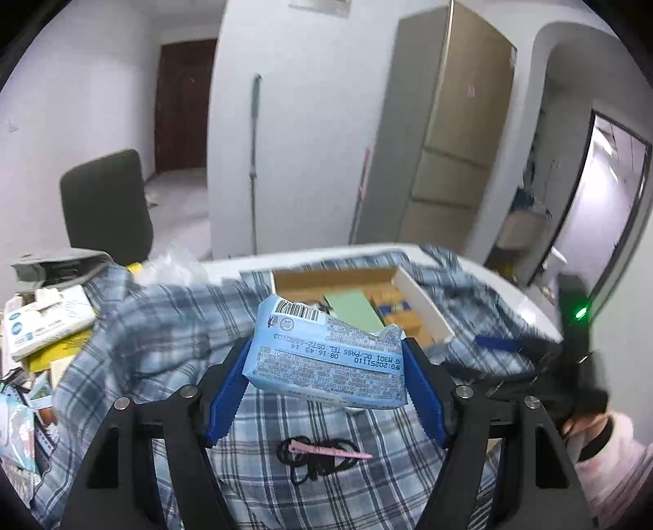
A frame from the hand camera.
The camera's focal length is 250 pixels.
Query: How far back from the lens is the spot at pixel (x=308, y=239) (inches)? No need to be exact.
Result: 64
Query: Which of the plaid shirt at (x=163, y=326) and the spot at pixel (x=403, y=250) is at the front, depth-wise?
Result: plaid shirt at (x=163, y=326)
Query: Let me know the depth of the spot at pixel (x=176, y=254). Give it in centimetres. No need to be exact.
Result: 37
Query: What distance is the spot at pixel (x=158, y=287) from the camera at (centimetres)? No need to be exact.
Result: 28
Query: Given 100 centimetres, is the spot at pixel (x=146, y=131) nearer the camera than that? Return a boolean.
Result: false
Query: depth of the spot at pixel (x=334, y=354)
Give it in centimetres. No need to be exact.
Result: 10
